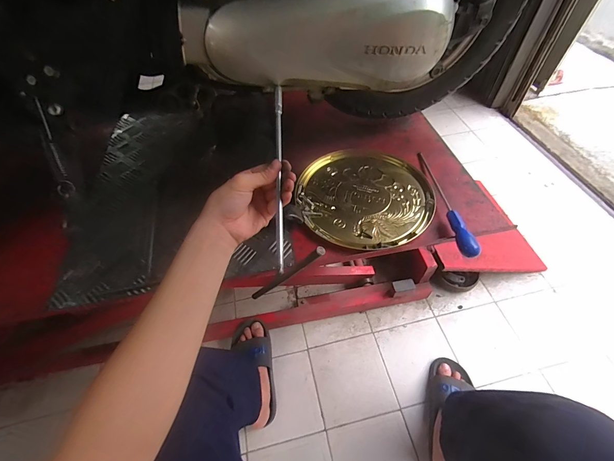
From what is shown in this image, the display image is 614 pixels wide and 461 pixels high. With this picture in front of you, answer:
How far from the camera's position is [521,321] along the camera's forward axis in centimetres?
86.6

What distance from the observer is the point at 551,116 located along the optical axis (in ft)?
4.681

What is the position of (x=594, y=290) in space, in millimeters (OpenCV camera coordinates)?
(883, 184, 921)

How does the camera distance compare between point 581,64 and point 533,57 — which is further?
point 581,64

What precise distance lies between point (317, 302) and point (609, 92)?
1.904 meters

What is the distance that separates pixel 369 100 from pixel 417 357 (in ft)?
2.226

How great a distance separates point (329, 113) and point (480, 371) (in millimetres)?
794

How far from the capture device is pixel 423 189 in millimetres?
571

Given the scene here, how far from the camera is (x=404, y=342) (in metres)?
0.854

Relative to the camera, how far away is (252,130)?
2.343 ft

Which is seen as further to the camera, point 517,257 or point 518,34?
point 518,34

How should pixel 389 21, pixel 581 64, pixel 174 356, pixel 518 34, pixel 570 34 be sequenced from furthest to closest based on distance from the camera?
pixel 581 64 > pixel 570 34 > pixel 518 34 > pixel 389 21 > pixel 174 356

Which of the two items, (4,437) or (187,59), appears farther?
(4,437)

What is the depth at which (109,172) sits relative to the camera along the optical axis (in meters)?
0.633

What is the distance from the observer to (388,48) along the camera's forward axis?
1.250ft

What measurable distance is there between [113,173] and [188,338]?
48.9cm

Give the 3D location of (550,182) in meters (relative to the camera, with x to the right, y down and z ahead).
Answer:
(0.930, -0.183, 1.137)

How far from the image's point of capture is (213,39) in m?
0.351

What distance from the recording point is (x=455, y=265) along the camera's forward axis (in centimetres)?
83.6

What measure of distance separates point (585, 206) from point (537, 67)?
0.606 metres

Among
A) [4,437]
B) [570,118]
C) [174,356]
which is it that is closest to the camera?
[174,356]

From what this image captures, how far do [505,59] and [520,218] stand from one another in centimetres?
69.6

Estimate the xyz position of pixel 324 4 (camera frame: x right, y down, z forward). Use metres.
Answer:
(0.021, -0.278, 0.358)
